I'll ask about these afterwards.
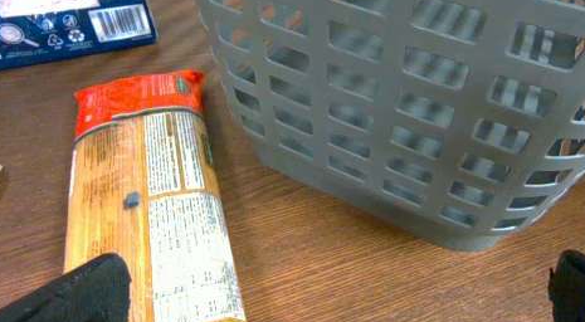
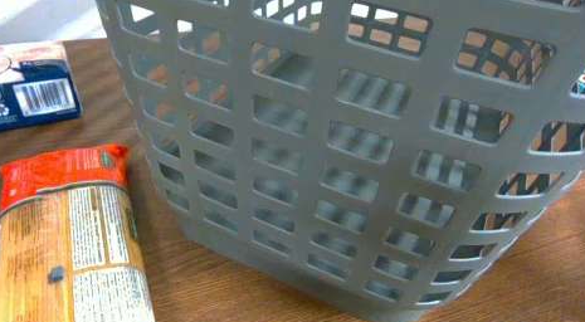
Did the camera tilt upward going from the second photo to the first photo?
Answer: no
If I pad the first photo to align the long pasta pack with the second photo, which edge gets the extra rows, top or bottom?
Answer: top
